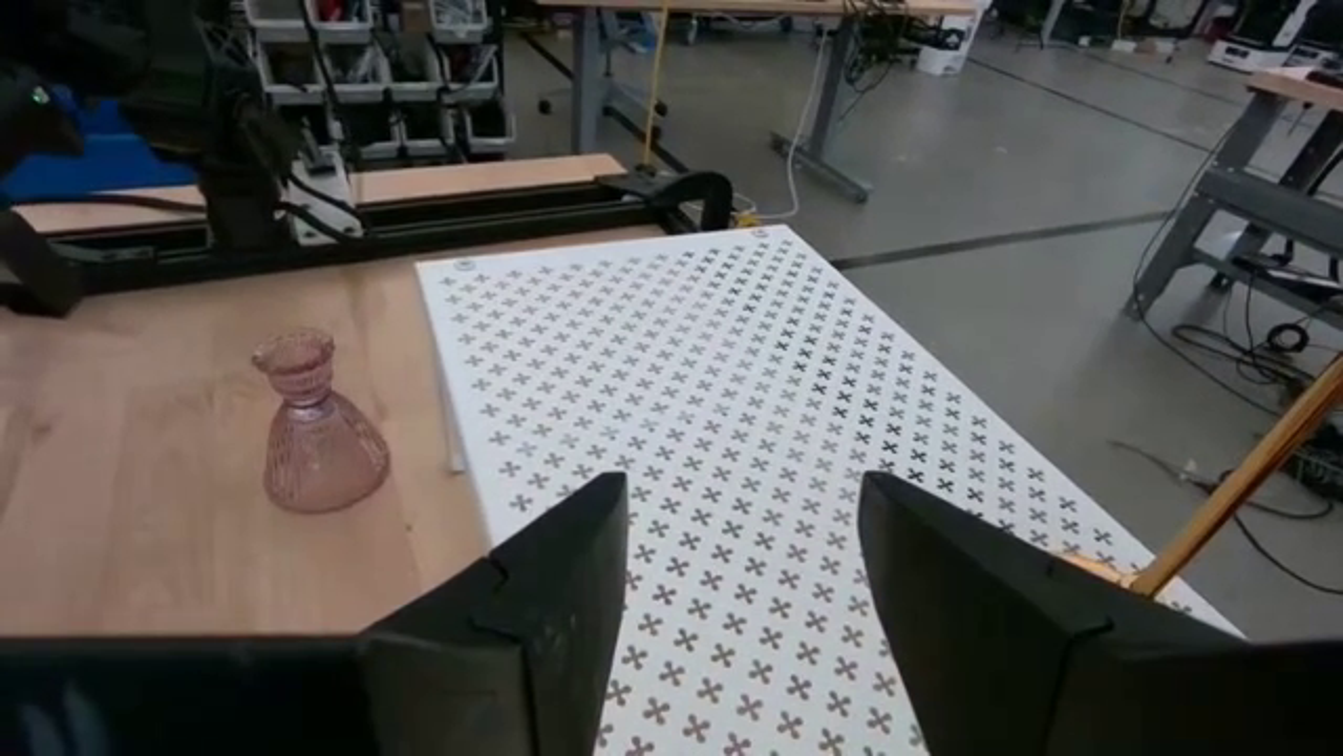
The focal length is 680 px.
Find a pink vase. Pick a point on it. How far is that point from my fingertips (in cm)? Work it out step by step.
Where the fingertips would meet: at (740, 496), depth ~ 10.9 cm
Pink vase: at (328, 460), depth ~ 37.3 cm
Ahead = object depth - fingertip depth = 37.3 - 10.9 = 26.4 cm
Right of the fingertips ~ -20.2 cm
Down from the fingertips ~ 2.6 cm
Total distance = sqrt(ahead**2 + right**2 + down**2) = sqrt(26.4**2 + (-20.2)**2 + 2.6**2) = 33.3 cm
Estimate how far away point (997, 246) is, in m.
2.69
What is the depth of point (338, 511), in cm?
37.8
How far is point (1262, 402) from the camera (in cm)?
206.3
